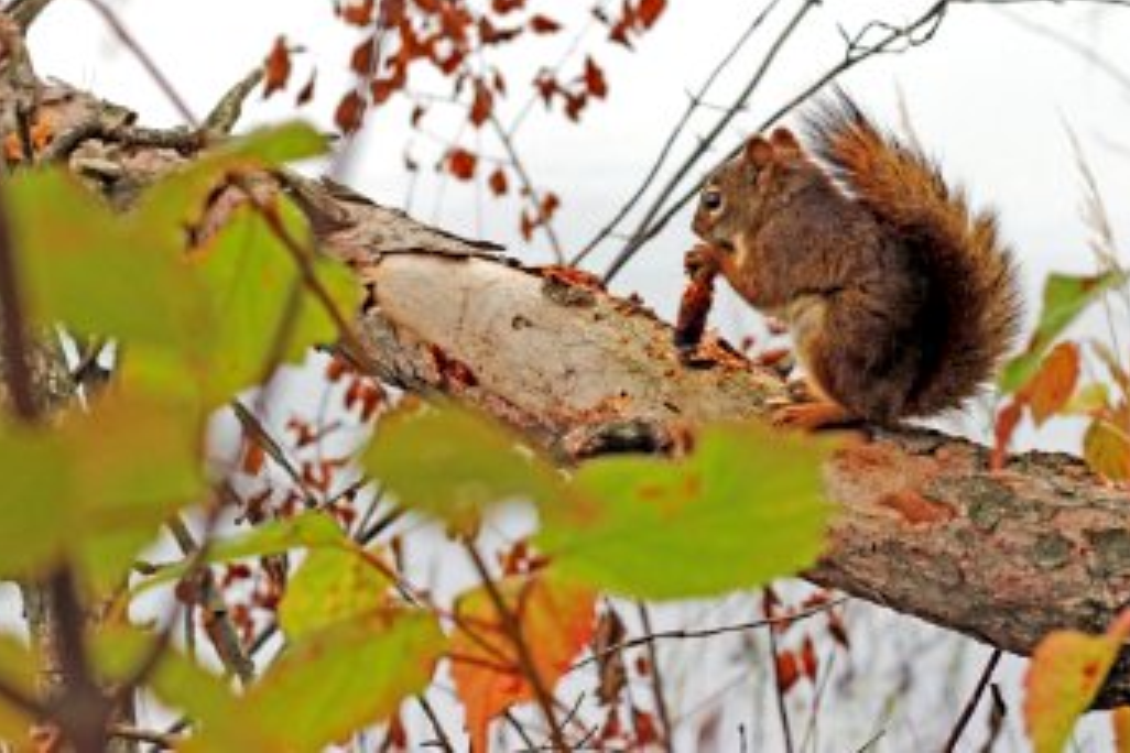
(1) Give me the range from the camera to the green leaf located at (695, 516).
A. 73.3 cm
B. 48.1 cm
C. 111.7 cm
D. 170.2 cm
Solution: A
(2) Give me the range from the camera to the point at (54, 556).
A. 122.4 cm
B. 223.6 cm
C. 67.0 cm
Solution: C
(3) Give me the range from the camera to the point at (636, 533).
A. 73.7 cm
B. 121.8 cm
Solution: A
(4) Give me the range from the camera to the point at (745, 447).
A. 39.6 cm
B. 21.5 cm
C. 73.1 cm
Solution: C
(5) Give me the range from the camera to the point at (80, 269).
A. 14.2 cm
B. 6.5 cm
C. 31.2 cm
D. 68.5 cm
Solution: D
